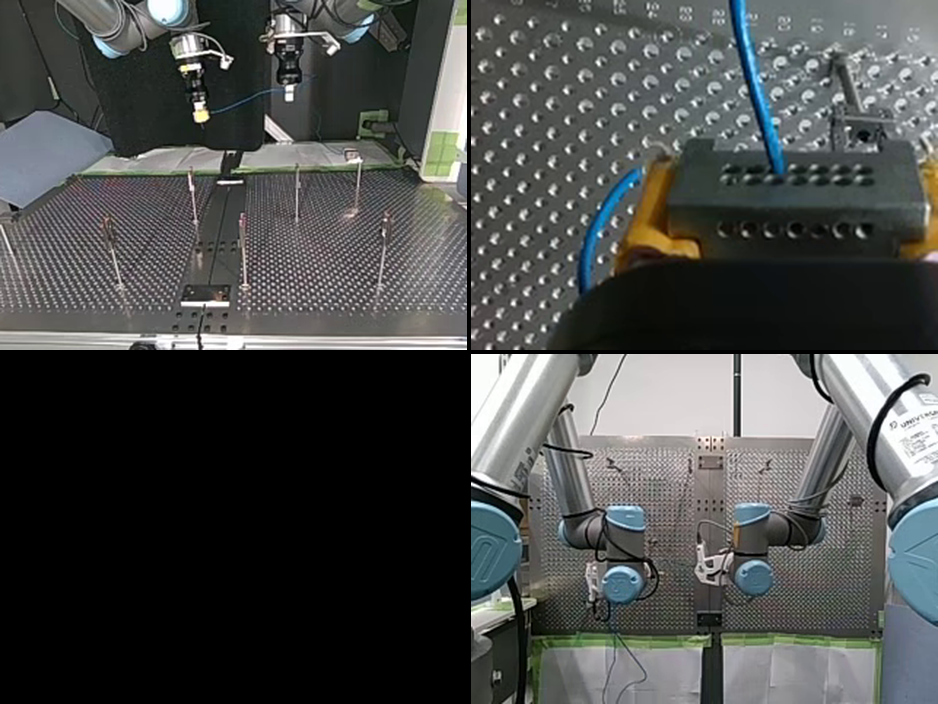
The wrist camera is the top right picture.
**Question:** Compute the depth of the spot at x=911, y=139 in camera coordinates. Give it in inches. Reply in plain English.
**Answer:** About 18.4 inches from the camera.

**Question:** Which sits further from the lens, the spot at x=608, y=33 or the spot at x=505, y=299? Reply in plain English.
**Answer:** The spot at x=505, y=299 sits farther back.

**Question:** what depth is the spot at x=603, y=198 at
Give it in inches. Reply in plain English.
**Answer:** Estimated at 20.1 inches.

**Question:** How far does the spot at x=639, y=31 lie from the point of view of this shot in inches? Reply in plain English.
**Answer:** About 18.2 inches from the camera.

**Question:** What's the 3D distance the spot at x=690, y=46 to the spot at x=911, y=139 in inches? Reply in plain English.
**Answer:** About 6.3 inches, straight-line.

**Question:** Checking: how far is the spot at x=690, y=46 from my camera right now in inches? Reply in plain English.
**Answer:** It's roughly 18.1 inches from the lens.

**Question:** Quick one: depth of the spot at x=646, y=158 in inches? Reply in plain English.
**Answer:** The camera is 19.5 inches from the spot at x=646, y=158.

